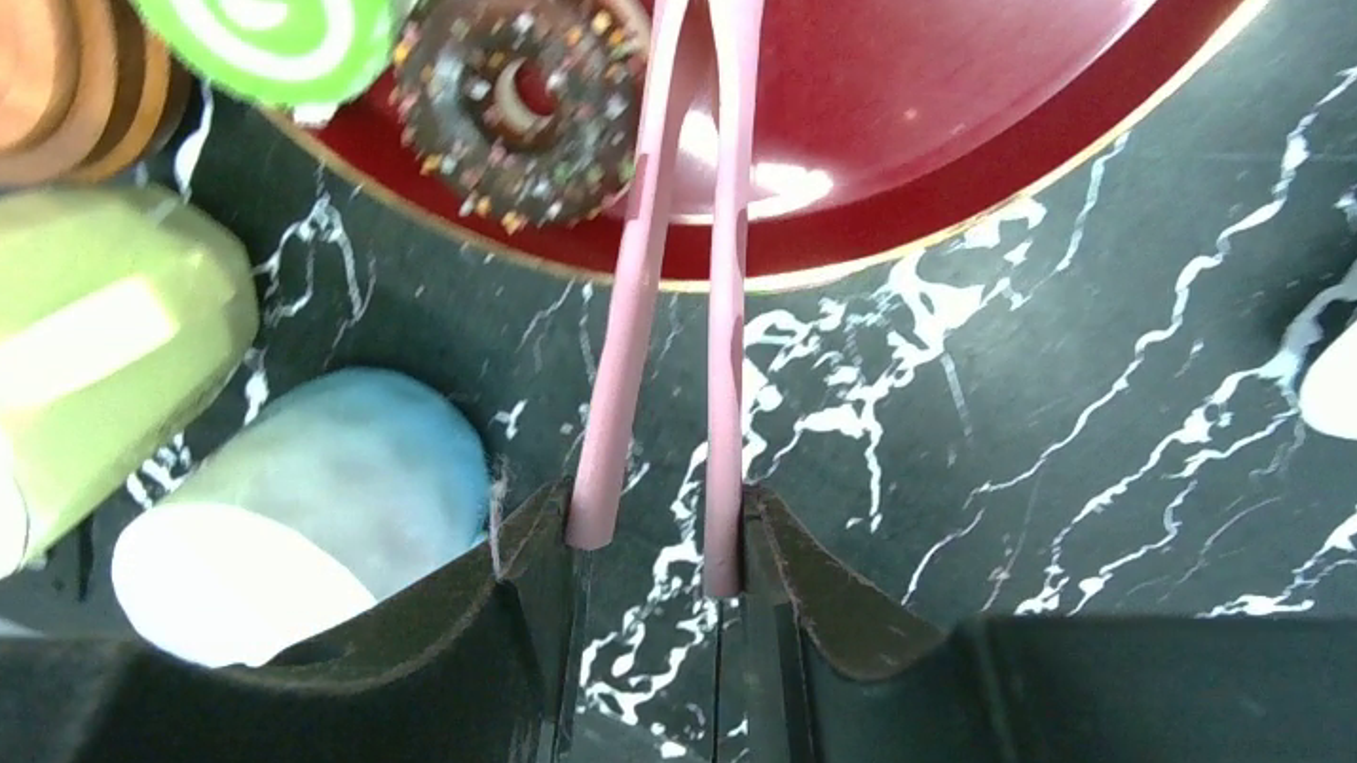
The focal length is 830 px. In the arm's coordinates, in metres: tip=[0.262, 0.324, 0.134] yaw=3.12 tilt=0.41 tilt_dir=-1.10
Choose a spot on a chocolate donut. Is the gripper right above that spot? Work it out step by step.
Chocolate donut: pixel (515, 10)
Spot straight below the gripper: (745, 273)
Gap right in the picture ~ -0.052 m
Gap up in the picture ~ 0.076 m
Picture right, in the arm's axes = (cos(yaw), sin(yaw)) = (cos(3.12), sin(3.12)) = (-1.000, 0.022)
Picture up, in the arm's axes = (-sin(yaw), cos(yaw)) = (-0.022, -1.000)
Move = gap right * picture right + gap up * picture up = -0.052 * (-1.000, 0.022) + 0.076 * (-0.022, -1.000) = (0.050, -0.077) m
Goal = tip + move = (0.262, 0.324) + (0.050, -0.077) = (0.312, 0.247) m
Length of the move = sqrt(0.050**2 + (-0.077)**2) = 0.092 m
Lined up (within 0.02 m)? 0.092 >= 0.02, so no
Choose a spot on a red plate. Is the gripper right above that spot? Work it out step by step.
Red plate: pixel (961, 57)
Spot straight below the gripper: (745, 273)
Gap right in the picture ~ 0.054 m
Gap up in the picture ~ 0.064 m
Picture right, in the arm's axes = (cos(yaw), sin(yaw)) = (cos(3.12), sin(3.12)) = (-1.000, 0.022)
Picture up, in the arm's axes = (-sin(yaw), cos(yaw)) = (-0.022, -1.000)
Move = gap right * picture right + gap up * picture up = 0.054 * (-1.000, 0.022) + 0.064 * (-0.022, -1.000) = (-0.055, -0.063) m
Goal = tip + move = (0.262, 0.324) + (-0.055, -0.063) = (0.207, 0.261) m
Length of the move = sqrt((-0.055)**2 + (-0.063)**2) = 0.084 m
Lined up (within 0.02 m)? 0.084 >= 0.02, so no
